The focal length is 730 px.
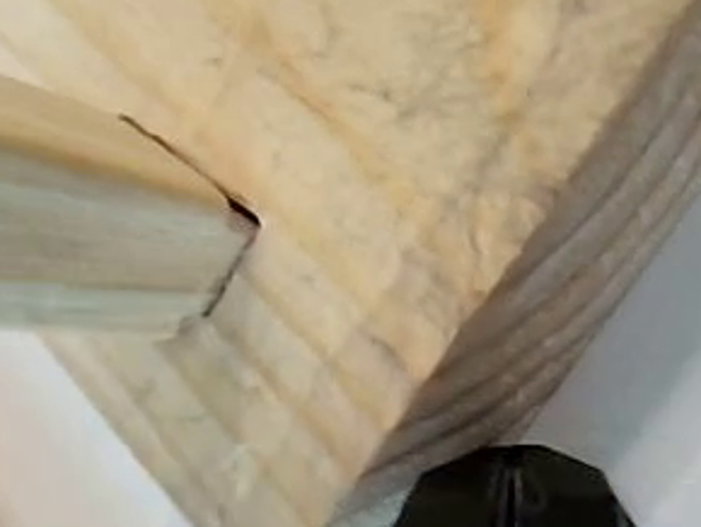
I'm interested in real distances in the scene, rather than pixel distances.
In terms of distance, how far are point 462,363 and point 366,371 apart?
0.034ft

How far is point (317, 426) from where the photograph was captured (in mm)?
82

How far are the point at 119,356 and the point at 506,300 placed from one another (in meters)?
0.054

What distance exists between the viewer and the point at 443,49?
0.081 m

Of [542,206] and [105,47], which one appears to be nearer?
[542,206]

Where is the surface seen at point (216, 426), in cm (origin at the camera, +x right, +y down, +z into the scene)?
(-1.6, 2.0, 9.2)

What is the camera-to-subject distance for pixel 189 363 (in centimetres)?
9.5

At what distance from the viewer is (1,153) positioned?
2.78 inches

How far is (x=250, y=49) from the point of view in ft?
0.317

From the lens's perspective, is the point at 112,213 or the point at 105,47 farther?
the point at 105,47

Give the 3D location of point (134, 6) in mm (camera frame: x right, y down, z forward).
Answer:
(-26, -31, 108)

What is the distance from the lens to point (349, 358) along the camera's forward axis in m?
0.081

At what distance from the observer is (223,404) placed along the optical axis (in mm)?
91

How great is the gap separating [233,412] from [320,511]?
17 mm

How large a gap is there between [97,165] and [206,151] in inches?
0.84

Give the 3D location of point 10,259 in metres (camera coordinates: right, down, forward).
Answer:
(-0.029, 0.000, 0.073)

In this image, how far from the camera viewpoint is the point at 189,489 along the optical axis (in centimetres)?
9.4

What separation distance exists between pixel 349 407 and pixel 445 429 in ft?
0.038

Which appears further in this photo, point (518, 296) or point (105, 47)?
point (105, 47)

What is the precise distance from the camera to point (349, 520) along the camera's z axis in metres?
0.082

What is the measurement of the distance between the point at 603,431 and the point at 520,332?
18mm
